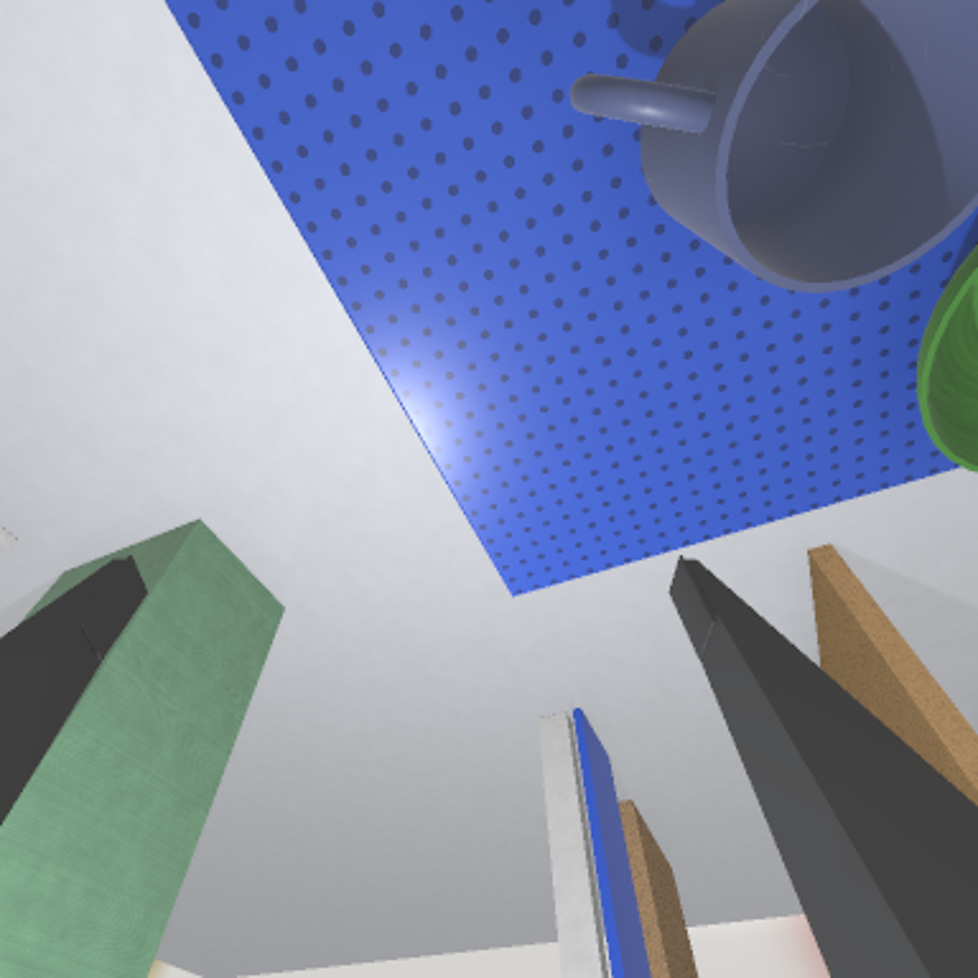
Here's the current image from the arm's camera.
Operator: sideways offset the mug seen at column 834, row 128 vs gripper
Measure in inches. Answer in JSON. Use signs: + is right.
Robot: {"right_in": 6.3}
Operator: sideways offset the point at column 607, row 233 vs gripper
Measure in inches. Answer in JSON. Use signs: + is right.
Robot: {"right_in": 3.0}
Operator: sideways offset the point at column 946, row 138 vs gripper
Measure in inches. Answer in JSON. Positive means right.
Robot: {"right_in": 6.3}
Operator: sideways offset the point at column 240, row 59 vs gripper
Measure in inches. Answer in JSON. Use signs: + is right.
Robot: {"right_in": -2.9}
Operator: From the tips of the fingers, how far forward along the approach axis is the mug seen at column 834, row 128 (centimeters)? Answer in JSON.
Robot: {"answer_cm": 17.6}
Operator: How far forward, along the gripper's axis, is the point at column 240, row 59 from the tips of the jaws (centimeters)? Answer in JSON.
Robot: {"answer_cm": 18.5}
